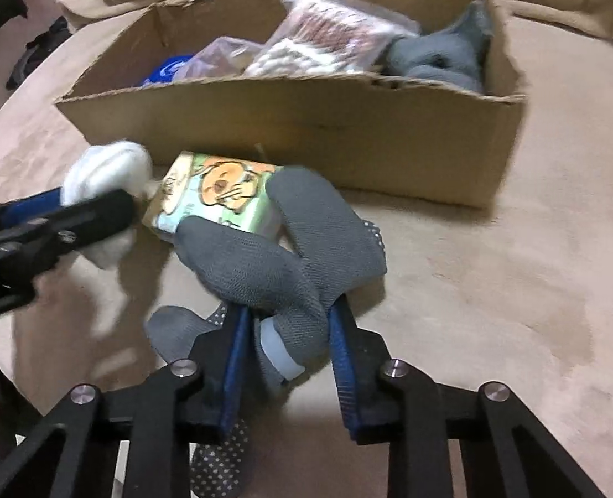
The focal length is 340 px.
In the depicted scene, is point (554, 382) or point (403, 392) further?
point (554, 382)

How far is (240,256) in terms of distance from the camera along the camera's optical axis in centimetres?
12.4

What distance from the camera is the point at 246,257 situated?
123mm

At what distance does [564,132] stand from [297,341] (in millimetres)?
201

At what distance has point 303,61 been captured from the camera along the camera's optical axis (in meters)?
0.14

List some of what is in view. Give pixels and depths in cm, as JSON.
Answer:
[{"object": "grey sock", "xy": [287, 262], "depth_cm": 12.1}, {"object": "cardboard box", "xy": [321, 118], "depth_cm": 12.2}]

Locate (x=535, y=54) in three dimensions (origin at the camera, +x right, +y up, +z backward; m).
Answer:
(0.194, 0.153, -0.200)

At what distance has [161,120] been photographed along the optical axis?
149 millimetres

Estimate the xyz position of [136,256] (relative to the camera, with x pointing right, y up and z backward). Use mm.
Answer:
(-96, -6, -177)

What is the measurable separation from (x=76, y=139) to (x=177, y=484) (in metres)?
0.30

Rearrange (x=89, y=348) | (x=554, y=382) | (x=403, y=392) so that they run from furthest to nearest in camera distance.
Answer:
(x=89, y=348)
(x=554, y=382)
(x=403, y=392)

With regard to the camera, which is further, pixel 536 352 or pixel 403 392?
pixel 536 352

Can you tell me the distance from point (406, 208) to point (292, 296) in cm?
7.3

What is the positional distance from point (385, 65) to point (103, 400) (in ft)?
0.63

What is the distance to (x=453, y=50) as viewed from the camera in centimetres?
13.9

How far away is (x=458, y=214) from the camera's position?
0.15 meters

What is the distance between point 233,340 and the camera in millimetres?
98

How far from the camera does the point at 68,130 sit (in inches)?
9.96
